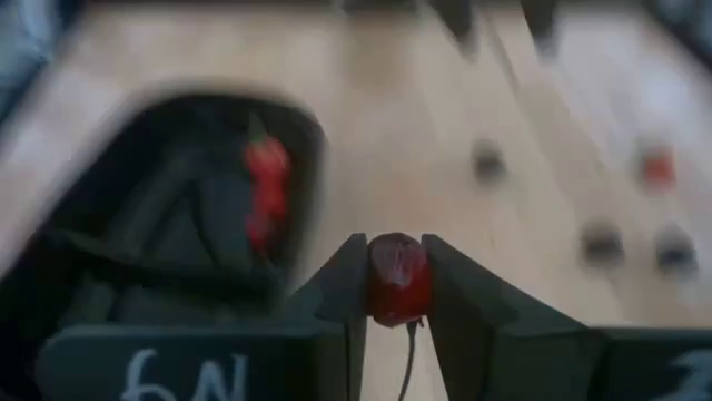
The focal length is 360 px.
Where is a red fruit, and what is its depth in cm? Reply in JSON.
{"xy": [398, 284], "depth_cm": 8.9}
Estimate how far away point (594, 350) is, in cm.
3.7
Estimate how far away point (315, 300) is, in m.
0.068
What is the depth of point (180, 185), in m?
0.278
